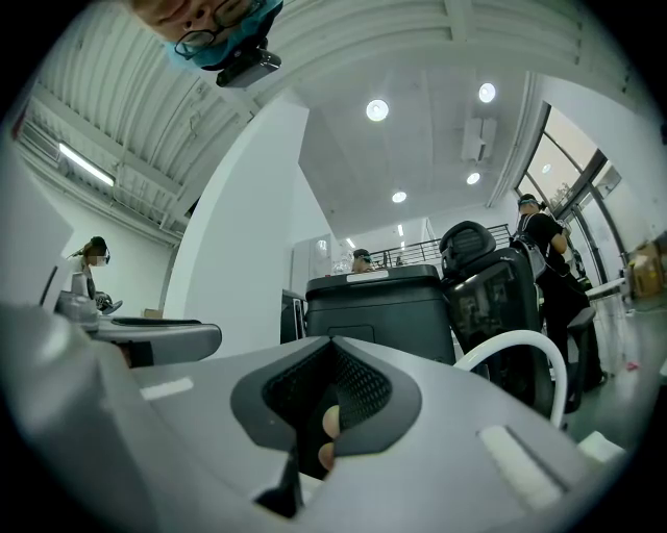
Is pixel (210, 189) in front of pixel (330, 146), as seen from the camera? (Y/N)

Y

Looking at this photo, what's the depth of pixel (455, 221) (centimeters)? Reply in plain English.

About 541cm from the camera.

How far away from the viewer does pixel (375, 226) sit (centimeters)? Reply in plain English.

693cm, roughly.

please estimate depth for pixel (435, 233)
I need it in centimeters. Reply in plain English.

563cm from the camera.

Please tell me the depth of pixel (383, 212) as seen from the camera. I need it in centimeters. Reply in plain English.

About 635cm from the camera.

Guess how far pixel (398, 214) is from the lens. I need it in centimeters. Reply in plain English.

Approximately 635cm.

dist pixel (210, 189) to pixel (455, 221) (centimeters)? Reply in plain English.

745cm or so.

